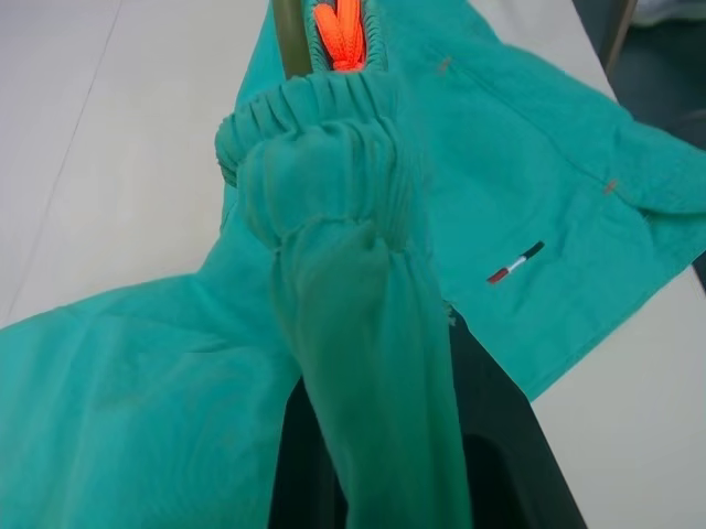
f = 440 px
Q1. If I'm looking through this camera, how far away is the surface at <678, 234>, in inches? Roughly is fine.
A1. roughly 7 inches

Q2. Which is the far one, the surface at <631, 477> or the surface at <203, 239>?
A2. the surface at <203, 239>

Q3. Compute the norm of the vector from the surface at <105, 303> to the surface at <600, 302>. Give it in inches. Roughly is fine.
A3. roughly 9 inches

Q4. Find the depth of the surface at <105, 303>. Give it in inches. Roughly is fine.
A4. roughly 8 inches

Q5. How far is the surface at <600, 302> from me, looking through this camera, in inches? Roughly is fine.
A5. roughly 7 inches

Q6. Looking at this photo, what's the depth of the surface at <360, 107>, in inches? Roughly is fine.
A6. roughly 3 inches

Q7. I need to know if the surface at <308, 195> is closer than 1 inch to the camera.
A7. nope

